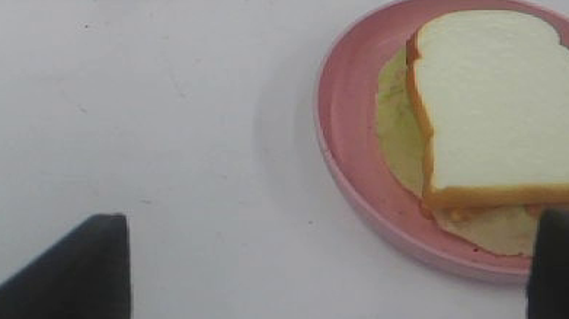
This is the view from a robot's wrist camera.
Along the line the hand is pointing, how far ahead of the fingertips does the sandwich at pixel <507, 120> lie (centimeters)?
Approx. 27.1 cm
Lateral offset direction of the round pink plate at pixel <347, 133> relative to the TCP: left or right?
Right
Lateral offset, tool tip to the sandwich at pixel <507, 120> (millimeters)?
105 mm to the right
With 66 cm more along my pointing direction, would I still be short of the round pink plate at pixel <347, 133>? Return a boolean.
False
